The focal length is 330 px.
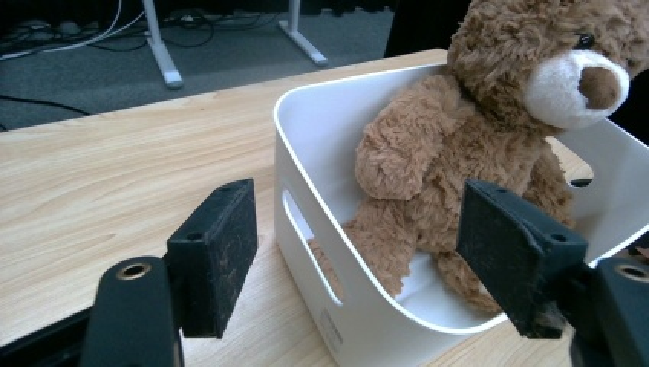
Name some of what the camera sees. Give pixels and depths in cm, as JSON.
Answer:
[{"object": "brown plush teddy bear", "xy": [476, 146], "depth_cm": 24.4}, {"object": "white plastic bin", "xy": [360, 321], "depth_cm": 17.2}]

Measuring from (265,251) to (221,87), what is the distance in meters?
1.344

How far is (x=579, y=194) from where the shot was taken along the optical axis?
298 millimetres

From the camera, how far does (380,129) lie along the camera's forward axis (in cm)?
24.5

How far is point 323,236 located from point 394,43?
1522 millimetres

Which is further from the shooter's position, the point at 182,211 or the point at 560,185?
the point at 182,211

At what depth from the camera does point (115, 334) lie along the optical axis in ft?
0.165

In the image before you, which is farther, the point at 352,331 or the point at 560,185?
the point at 560,185

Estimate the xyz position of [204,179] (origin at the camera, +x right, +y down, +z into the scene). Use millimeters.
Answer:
(-127, -5, 350)

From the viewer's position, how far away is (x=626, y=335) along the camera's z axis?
50 millimetres

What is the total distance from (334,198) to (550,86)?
199 millimetres

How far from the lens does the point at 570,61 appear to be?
0.202 meters

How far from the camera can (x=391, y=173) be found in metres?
0.237

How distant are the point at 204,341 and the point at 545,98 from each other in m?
0.294

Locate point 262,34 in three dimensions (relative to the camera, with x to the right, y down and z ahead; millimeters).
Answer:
(-357, -859, 1898)

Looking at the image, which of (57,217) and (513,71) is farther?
(57,217)

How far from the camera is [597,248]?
24.8 cm

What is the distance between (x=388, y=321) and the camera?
0.482 feet
